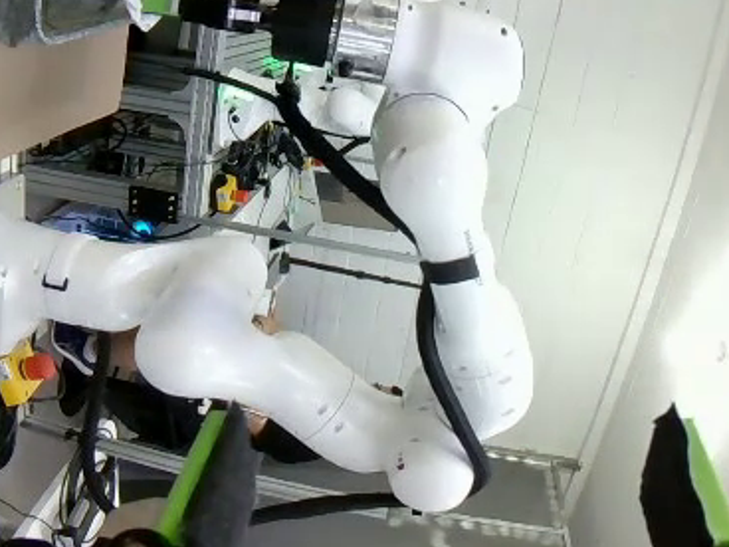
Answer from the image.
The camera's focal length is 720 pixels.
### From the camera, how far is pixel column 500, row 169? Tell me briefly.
The distance from the camera to pixel column 500, row 169 is 379.1 cm.

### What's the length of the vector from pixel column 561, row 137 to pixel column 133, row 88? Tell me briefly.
The real-world distance between pixel column 561, row 137 and pixel column 133, row 88 is approximately 248.0 cm.

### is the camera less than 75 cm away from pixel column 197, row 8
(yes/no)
Yes

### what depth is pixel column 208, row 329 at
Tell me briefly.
Relative to the camera, pixel column 208, row 329 sits at a depth of 75.9 cm.

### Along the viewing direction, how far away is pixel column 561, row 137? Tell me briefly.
The distance from the camera to pixel column 561, row 137 is 366.7 cm.

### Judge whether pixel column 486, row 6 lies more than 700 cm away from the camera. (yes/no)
No

